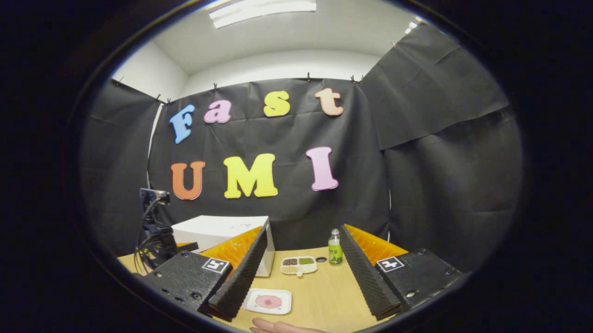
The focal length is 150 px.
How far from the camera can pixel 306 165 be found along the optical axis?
881 millimetres

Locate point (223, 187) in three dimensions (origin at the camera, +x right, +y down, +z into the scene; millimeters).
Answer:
(-468, 127, 843)

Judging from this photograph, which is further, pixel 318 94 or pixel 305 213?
pixel 318 94

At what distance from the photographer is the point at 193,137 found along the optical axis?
33.52 inches

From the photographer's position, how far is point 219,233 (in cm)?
45.8

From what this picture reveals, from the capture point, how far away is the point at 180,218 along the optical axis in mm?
749

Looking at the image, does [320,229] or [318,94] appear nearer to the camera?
[320,229]

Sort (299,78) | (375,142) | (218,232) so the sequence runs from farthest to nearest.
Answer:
(299,78), (375,142), (218,232)

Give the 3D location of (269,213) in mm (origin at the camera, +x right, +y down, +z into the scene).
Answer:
(-168, 298, 826)

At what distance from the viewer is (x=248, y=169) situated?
880 mm

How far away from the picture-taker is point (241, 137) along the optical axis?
899 millimetres

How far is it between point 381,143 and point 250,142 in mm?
847

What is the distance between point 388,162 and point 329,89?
743 millimetres

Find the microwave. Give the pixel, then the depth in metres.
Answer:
[222, 235], 0.438 metres

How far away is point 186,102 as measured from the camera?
0.86 meters

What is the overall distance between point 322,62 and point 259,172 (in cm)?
143.4

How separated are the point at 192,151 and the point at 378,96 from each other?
1.38 m

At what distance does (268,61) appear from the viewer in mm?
1131
